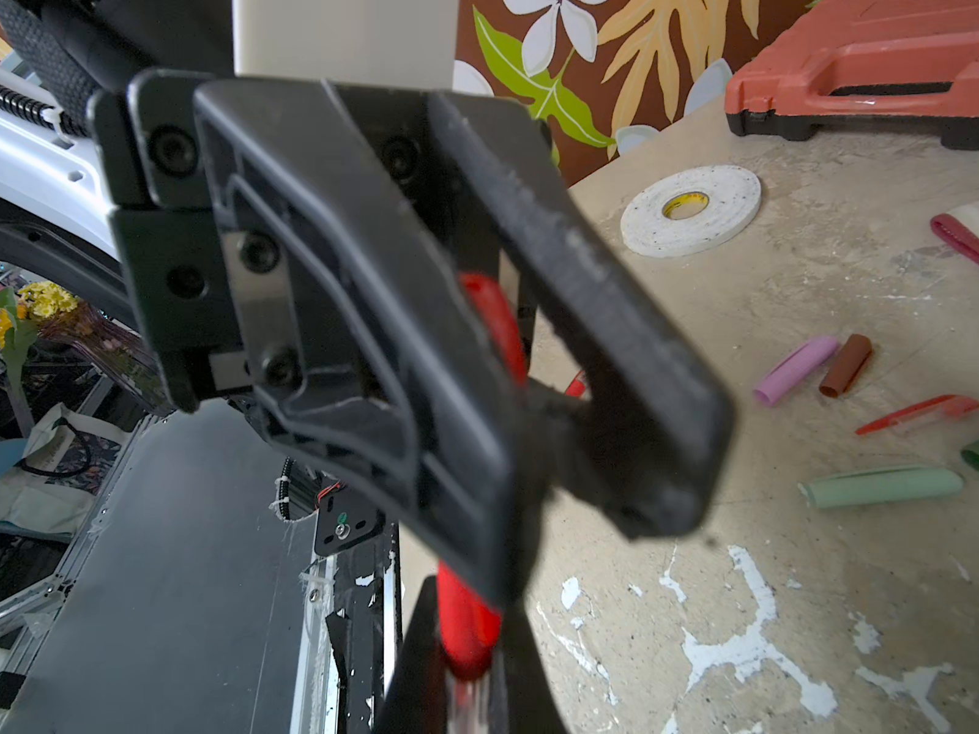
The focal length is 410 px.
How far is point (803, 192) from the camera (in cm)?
35.8
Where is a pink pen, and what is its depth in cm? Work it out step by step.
Pixel: (819, 347)
Endpoints: (758, 399), (832, 336)
Span in the image = √((832 − 758)² + (399 − 336)²) = 97 px
True span ≈ 5.9 cm
Distance = focal length × true span ÷ span in the image = 410 × 5.9 ÷ 97 = 24.9 cm
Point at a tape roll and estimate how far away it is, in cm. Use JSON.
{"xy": [721, 189], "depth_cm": 39.5}
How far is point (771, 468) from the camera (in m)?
0.25
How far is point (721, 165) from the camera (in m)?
0.41
